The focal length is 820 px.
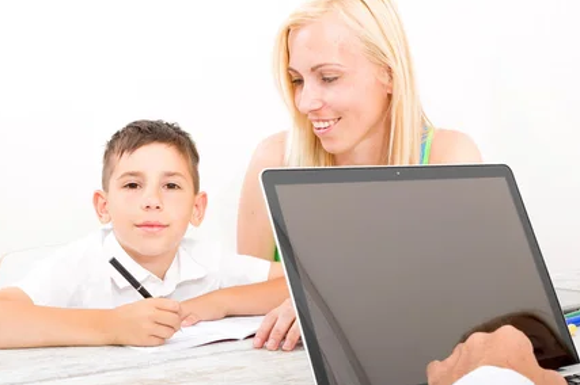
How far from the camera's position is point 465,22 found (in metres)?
3.04

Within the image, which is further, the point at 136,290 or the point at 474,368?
the point at 136,290

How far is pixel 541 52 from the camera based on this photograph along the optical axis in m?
3.07

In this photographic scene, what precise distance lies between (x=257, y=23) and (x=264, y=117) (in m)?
0.28

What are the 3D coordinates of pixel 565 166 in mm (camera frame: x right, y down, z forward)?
(1007, -97, 3044)

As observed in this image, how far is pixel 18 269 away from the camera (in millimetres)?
1435

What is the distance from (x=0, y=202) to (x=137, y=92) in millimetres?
459

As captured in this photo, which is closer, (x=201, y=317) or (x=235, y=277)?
(x=201, y=317)

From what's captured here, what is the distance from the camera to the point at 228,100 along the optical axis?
237cm

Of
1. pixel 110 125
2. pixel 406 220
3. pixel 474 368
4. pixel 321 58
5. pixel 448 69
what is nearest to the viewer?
pixel 474 368

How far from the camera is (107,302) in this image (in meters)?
1.28

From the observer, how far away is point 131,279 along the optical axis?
1.22 m

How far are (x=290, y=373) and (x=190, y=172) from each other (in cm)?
63

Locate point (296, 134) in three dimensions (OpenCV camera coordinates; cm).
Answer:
(1, -13, 182)

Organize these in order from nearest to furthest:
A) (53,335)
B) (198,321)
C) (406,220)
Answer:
(406,220)
(53,335)
(198,321)

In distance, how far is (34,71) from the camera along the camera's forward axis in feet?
6.54

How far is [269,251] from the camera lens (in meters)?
1.88

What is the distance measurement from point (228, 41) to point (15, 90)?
25.7 inches

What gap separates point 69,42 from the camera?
2.05 m

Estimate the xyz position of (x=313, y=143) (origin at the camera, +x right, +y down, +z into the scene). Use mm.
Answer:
(51, -110, 1832)

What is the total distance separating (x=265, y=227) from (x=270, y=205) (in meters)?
1.15

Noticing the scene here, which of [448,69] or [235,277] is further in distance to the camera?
[448,69]

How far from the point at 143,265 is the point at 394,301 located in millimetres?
685
